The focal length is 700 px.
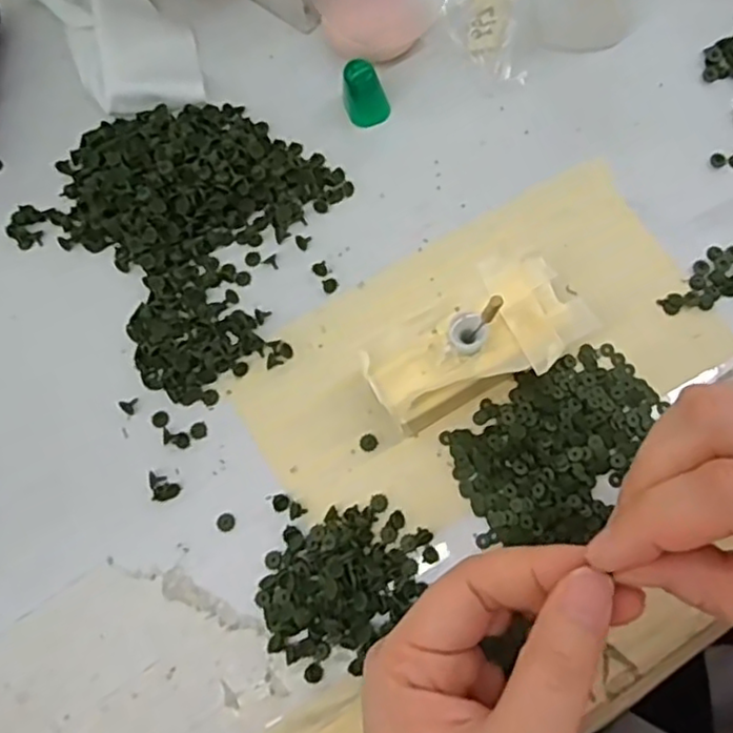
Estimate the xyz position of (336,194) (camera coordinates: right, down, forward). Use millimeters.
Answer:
(-14, -81, 326)

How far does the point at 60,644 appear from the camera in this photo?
299 mm

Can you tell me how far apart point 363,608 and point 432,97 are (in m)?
0.231

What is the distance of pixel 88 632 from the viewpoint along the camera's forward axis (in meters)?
0.298

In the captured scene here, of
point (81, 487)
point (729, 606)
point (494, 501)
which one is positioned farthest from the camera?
point (81, 487)

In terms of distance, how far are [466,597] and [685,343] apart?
0.496 feet

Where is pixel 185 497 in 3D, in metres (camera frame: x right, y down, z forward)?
(-0.074, 0.054, 0.305)

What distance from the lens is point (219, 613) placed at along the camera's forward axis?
29.3 centimetres

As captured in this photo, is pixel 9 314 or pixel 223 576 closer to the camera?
pixel 223 576

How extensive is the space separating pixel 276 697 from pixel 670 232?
0.829 ft

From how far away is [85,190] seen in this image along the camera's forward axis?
335mm

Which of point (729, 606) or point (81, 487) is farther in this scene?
point (81, 487)

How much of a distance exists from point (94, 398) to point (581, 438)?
0.209 m

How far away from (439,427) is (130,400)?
13.4cm

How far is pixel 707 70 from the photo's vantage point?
31.4cm

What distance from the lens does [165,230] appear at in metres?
0.323

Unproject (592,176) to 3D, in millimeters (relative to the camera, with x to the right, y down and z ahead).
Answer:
(106, -89, 312)

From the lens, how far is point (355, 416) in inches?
11.92

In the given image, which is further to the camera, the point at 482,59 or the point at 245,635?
the point at 482,59

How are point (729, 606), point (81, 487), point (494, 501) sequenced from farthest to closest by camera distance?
point (81, 487)
point (494, 501)
point (729, 606)

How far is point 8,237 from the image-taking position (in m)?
0.345

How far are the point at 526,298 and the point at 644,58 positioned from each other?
152 mm

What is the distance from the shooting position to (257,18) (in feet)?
1.174
